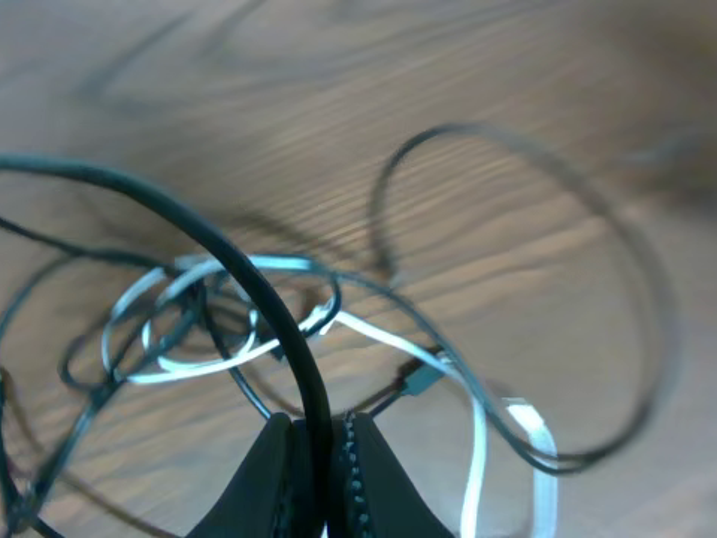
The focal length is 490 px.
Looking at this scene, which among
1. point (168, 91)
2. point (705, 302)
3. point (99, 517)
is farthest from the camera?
point (705, 302)

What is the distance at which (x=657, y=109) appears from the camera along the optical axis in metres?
0.411

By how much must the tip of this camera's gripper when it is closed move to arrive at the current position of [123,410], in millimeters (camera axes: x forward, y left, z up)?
(182, 131, -50)

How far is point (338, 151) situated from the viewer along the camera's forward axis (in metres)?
0.346

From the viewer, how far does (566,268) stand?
35.9cm

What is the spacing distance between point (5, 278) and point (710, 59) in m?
0.571

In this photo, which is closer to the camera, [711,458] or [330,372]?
[330,372]

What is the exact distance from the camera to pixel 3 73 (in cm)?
31.2

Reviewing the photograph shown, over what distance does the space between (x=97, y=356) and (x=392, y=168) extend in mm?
231

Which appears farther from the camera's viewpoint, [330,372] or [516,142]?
[516,142]

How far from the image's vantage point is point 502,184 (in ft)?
1.200

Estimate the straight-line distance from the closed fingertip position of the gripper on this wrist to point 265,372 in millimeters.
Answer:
212

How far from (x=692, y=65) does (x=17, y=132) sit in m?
0.531

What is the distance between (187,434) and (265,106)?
226 mm

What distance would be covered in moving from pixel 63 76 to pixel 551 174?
1.179ft

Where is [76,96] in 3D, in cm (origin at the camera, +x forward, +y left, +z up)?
(31.8, 19.4, 11.9)

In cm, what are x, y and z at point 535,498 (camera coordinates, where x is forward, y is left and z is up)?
(31.4, -11.1, -14.5)

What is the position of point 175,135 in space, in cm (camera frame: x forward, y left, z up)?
(32.5, 12.6, 9.2)

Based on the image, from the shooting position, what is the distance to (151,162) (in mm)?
318

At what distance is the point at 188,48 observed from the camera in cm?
34.3

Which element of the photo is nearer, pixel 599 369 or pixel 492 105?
pixel 599 369

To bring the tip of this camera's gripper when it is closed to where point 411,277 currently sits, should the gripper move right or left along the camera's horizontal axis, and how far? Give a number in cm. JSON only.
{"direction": "right", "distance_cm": 4.4}

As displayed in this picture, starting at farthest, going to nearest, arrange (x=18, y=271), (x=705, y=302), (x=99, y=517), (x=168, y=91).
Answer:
(x=705, y=302) > (x=168, y=91) > (x=18, y=271) > (x=99, y=517)

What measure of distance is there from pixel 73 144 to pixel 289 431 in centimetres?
30.8

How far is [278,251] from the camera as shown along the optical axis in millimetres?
320

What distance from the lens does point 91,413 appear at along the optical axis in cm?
27.3

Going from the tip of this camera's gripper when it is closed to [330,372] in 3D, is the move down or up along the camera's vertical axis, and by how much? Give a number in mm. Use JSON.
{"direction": "down", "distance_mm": 32}
